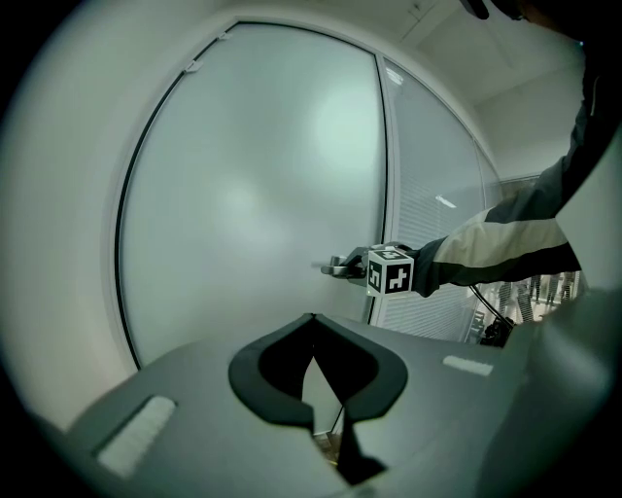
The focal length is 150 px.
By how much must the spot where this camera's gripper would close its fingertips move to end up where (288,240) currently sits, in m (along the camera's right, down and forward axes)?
(-0.075, -0.073, 0.292)

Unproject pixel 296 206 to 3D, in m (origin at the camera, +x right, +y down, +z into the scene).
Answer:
(-0.043, -0.115, 0.402)

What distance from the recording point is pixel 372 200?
0.466 meters

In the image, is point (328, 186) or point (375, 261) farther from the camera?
point (328, 186)

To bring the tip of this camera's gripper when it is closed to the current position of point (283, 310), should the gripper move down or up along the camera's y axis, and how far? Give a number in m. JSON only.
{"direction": "down", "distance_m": 0.133}

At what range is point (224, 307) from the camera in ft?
1.185

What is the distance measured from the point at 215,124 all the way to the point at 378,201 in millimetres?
583

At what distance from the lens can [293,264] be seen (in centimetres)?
41.0

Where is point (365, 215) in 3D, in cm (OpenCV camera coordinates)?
(17.7, -10.7, 46.3)

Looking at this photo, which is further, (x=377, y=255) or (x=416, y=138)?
(x=416, y=138)

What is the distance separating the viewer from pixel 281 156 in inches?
14.97

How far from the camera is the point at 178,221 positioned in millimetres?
308

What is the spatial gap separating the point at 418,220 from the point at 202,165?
76.2cm

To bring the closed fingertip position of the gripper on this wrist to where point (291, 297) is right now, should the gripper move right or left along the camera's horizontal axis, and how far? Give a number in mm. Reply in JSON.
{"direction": "left", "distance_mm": 70}

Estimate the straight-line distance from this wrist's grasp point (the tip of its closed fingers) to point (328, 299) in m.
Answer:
0.352

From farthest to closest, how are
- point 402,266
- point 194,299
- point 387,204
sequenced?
point 387,204 > point 194,299 > point 402,266

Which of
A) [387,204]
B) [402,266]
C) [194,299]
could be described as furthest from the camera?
[387,204]

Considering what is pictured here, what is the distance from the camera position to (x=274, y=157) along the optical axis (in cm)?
37.5

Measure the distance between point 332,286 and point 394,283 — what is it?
0.227 meters

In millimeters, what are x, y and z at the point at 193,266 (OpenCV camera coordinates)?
(-317, 49, 330)

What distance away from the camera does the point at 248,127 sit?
1.133ft

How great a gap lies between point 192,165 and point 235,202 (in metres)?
0.172

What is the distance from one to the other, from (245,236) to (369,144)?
529mm

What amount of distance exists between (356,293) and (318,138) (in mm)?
521

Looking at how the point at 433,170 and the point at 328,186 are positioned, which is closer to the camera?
the point at 328,186

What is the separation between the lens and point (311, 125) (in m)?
0.396

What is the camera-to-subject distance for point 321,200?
1.380ft
